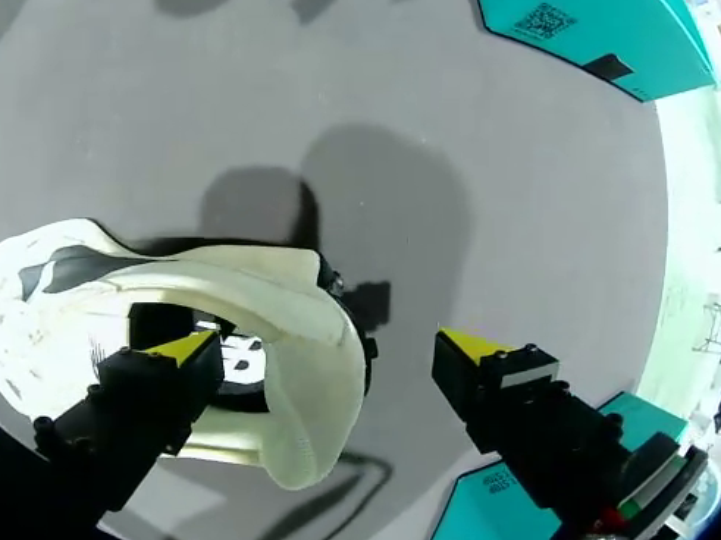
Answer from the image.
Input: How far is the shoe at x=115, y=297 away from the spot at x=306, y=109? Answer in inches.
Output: It comes to 5.9 inches.
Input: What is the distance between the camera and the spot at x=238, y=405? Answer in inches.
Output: Somewhere near 5.4 inches.
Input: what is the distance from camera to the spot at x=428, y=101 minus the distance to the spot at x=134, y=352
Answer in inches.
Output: It's 4.4 inches farther away.
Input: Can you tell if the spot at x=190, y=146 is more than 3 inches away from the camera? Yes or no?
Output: yes
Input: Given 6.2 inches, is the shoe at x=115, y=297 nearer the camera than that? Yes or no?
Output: yes
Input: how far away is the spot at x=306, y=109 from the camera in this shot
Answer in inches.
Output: I'd estimate 6.7 inches.
